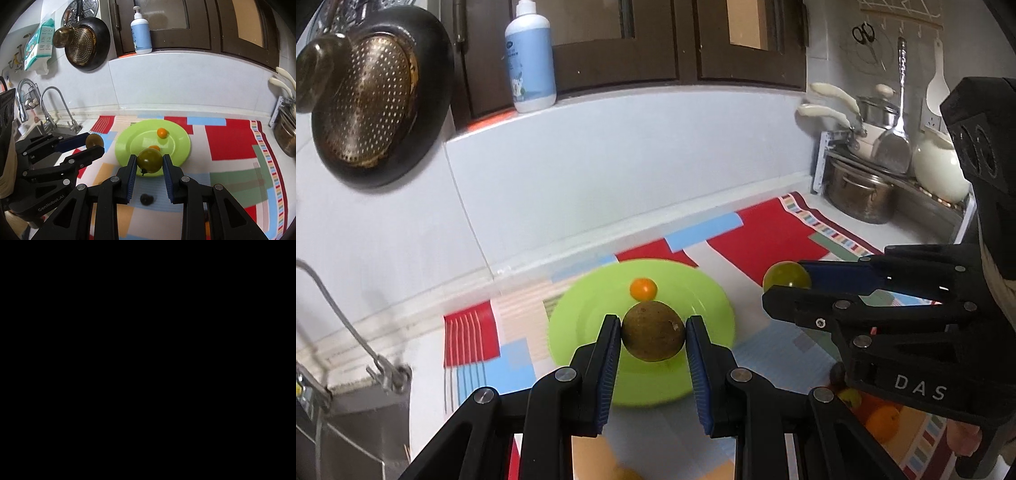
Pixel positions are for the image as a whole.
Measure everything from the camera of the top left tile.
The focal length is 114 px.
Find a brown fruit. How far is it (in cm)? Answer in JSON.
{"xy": [94, 140], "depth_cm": 13.5}
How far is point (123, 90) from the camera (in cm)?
40.9
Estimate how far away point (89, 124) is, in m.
0.480
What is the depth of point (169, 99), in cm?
39.9
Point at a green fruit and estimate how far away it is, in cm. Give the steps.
Pixel: (150, 160)
Endpoints: (145, 148), (153, 173)
Apparent size = √((153 − 145)² + (173 − 148)²) = 26 px
Actual size ≈ 2.6 cm
Depth = focal length × actual size ÷ apparent size = 114 × 2.6 ÷ 26 = 11.4 cm
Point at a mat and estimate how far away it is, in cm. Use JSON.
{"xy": [231, 144], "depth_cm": 29.3}
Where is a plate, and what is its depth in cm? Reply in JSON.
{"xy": [183, 146], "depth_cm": 30.2}
